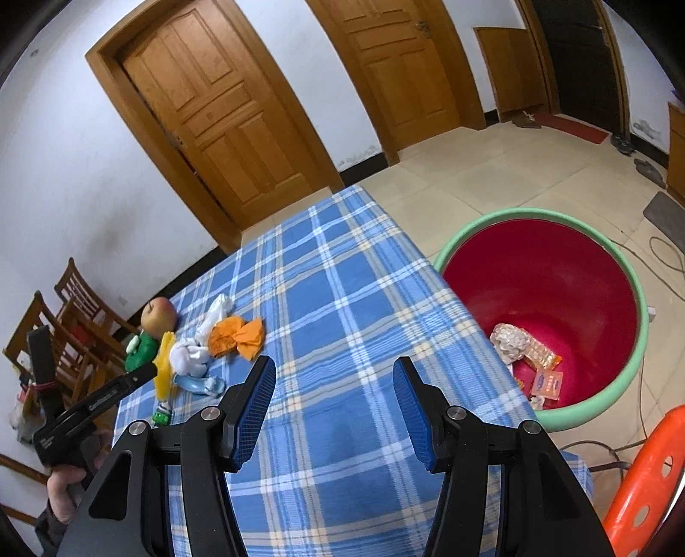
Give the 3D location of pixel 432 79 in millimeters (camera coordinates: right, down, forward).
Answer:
(754, -1683, 1470)

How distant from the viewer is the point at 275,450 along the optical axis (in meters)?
0.185

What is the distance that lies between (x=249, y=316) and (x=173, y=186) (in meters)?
1.625

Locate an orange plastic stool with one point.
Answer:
[642,484]

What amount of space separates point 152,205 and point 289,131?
3.552ft

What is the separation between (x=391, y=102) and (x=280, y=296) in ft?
6.426

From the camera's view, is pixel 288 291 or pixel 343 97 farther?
pixel 343 97

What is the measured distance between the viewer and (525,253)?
278mm

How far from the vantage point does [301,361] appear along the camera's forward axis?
0.237 meters

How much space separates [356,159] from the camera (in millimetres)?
1641

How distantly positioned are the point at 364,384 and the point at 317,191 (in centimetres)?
191.2

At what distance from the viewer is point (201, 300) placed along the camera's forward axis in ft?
1.353

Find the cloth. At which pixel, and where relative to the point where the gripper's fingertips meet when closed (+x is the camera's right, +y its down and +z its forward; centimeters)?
(343, 300), offset (0.5, -3.0, 13.6)

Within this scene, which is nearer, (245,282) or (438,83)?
(245,282)

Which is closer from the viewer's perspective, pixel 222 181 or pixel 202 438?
pixel 202 438

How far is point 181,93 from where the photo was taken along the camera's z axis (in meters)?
1.198

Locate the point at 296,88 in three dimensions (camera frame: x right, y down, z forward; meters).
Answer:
(-0.241, -1.227, 1.227)

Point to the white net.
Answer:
(190, 355)

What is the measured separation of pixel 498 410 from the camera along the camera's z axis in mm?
137

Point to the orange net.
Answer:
(235, 336)

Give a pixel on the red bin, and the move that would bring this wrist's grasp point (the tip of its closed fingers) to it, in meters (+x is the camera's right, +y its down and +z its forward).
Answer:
(556,274), offset (0.292, -0.062, 0.134)

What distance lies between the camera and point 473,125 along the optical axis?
1.657 metres
